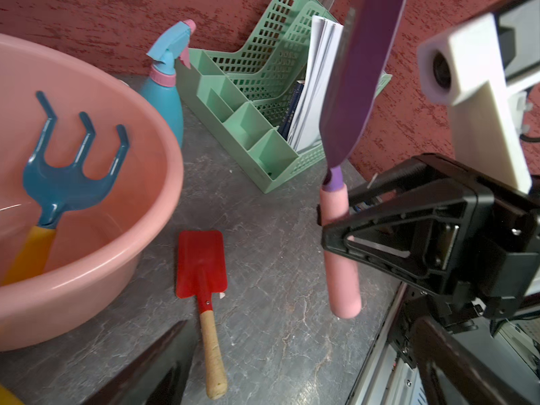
The gap between the jaw tips and the light-blue spray bottle at pixel column 159, row 90 is about 35.7 cm.
Looking down the gripper's axis, the fingertips are behind the blue fork at pixel column 60, row 187 by 13.8 cm.
The sideways correction needed to align the end effector with the blue fork at pixel column 60, row 187 is 23.4 cm left.
